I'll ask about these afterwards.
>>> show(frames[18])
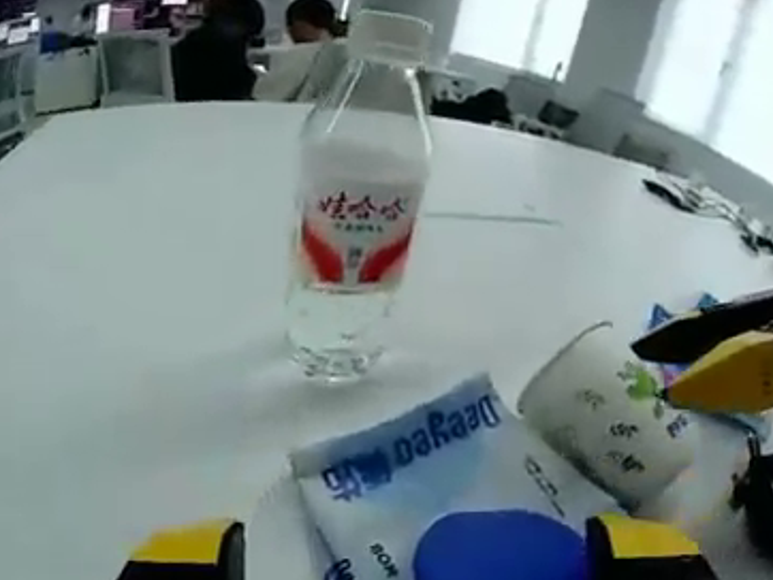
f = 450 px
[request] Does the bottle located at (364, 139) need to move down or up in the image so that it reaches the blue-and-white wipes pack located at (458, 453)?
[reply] Down
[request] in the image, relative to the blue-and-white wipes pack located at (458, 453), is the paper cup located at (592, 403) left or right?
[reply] Right
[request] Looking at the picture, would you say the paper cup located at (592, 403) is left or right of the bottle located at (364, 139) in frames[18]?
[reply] Right
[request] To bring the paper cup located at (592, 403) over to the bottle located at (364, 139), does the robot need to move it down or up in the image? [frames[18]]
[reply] Up
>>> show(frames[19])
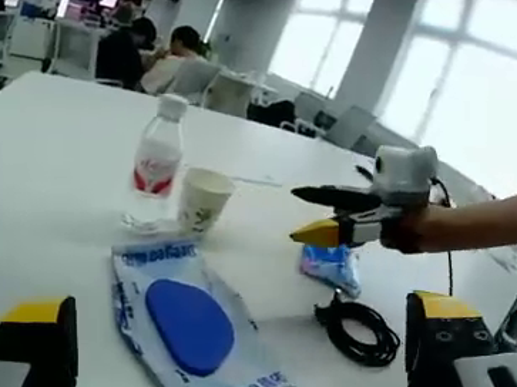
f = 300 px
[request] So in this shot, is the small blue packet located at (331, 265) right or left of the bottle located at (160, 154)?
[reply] Right
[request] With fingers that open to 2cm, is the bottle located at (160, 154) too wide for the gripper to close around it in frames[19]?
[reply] Yep
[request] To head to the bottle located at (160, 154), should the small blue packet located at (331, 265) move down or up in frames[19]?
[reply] Up
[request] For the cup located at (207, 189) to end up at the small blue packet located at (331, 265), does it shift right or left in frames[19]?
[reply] Right
